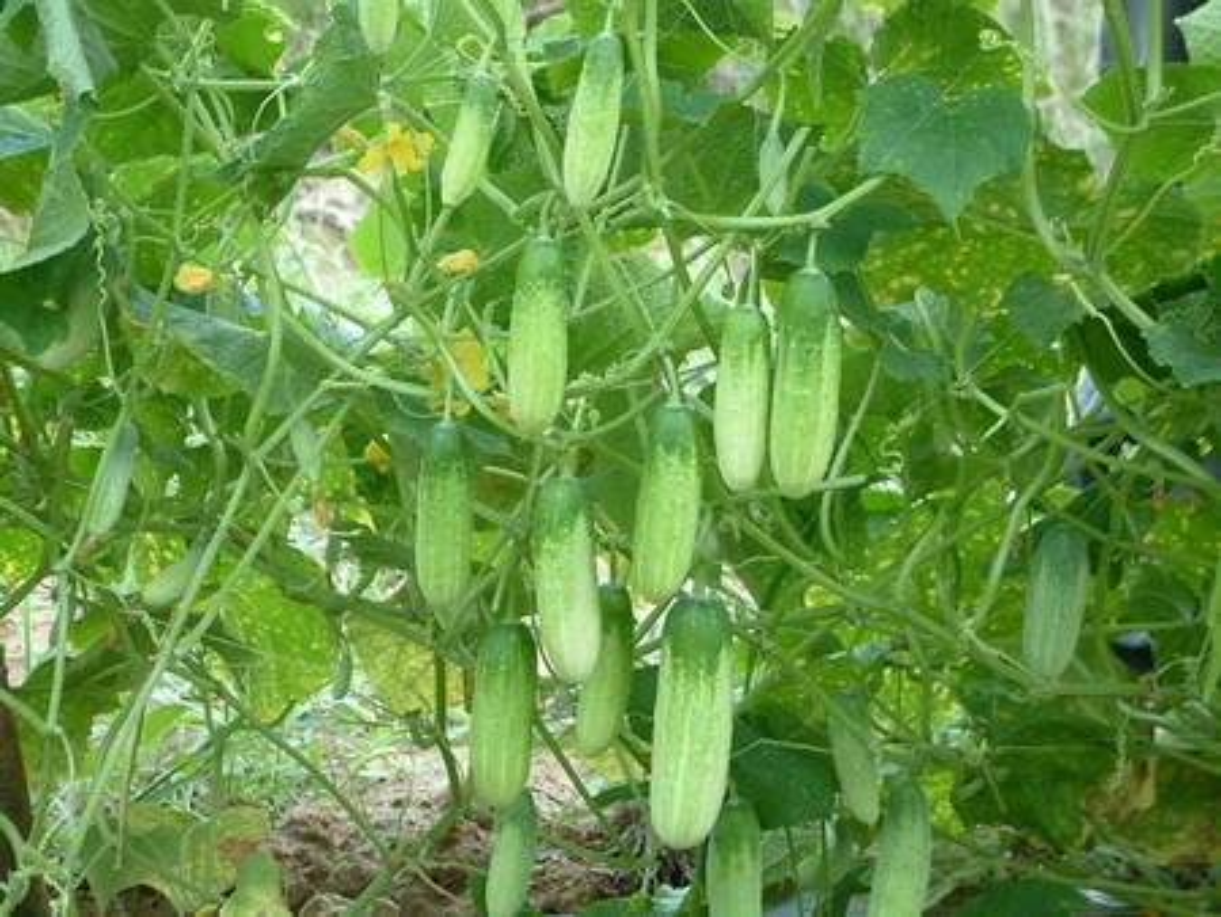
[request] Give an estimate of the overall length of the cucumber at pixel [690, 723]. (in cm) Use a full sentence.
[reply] Taking its longest dimension, the cucumber at pixel [690, 723] measures about 14.1 cm.
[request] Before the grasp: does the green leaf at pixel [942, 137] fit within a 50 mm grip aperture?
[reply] no
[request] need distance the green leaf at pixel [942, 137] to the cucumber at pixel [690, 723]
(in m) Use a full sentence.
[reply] The distance separating the green leaf at pixel [942, 137] and the cucumber at pixel [690, 723] is roughly 0.401 m.
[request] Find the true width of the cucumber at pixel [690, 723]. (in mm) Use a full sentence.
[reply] The span of the cucumber at pixel [690, 723] from edge to edge is 44 mm.
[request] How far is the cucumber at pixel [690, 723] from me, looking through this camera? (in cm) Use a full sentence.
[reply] From the viewpoint of this photo, the cucumber at pixel [690, 723] is 198.2 cm away.
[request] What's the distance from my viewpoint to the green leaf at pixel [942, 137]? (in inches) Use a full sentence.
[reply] Looking through the camera, the green leaf at pixel [942, 137] is about 83.1 in away.
